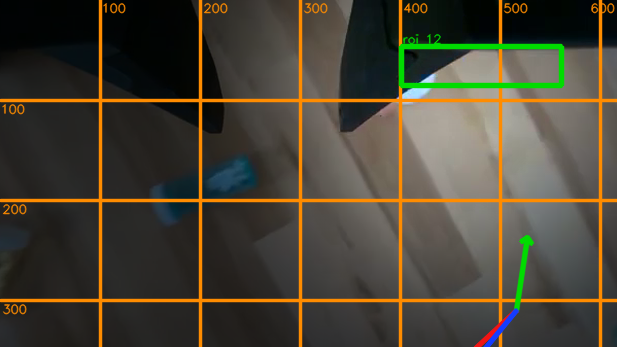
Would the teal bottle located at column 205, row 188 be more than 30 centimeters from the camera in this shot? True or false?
false

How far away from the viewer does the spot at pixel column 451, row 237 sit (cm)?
about 23.9 centimeters

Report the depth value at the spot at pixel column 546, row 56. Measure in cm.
about 24.8 centimeters

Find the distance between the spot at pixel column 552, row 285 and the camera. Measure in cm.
about 24.4 centimeters

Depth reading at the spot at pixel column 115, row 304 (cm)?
about 22.1 centimeters

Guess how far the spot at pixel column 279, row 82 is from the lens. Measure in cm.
about 23.2 centimeters

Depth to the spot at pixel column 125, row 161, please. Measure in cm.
about 22.3 centimeters

